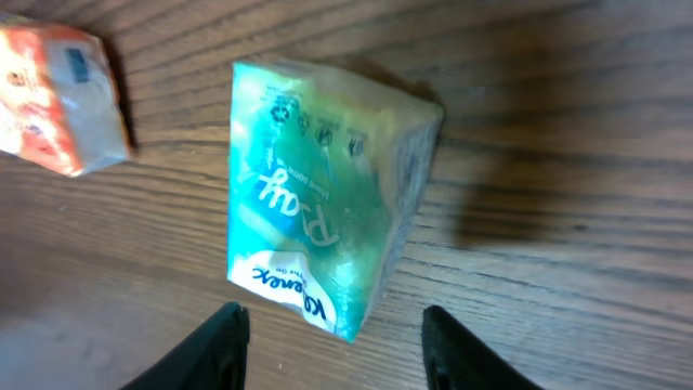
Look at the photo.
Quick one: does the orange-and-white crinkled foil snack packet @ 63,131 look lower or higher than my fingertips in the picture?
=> higher
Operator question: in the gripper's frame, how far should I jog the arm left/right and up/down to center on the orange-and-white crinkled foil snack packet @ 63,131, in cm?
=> left 10.1 cm / up 3.9 cm
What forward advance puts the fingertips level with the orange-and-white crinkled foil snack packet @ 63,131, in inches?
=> 2.0 in
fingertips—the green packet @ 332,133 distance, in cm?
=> 5.2 cm
